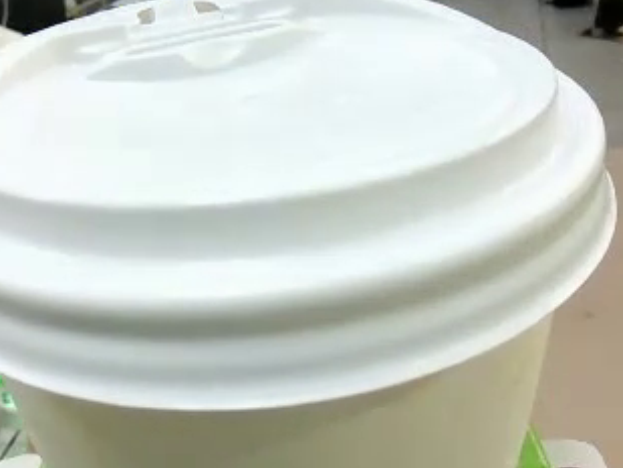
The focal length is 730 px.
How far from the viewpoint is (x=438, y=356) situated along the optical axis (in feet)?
0.204

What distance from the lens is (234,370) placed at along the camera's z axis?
0.196 feet

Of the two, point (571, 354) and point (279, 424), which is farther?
point (571, 354)

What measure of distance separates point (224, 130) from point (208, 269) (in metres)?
0.018

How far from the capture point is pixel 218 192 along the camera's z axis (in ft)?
0.198

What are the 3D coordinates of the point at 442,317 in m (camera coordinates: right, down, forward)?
(0.011, 0.007, 0.063)

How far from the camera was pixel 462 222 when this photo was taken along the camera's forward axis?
0.063 meters

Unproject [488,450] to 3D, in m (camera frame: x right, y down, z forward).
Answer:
(0.021, 0.026, 0.083)

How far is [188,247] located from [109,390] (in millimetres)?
14

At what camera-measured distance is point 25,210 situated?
0.064m

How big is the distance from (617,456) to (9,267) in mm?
464

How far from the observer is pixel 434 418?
72 mm

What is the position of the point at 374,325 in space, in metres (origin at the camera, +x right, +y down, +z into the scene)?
(0.005, 0.008, 0.061)

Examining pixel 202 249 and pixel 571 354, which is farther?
pixel 571 354

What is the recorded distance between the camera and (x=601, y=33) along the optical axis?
13.493 feet

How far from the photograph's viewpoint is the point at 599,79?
135.31 inches

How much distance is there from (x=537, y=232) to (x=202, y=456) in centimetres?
3.8

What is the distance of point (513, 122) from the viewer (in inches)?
2.67

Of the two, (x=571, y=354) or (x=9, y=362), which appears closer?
(x=9, y=362)
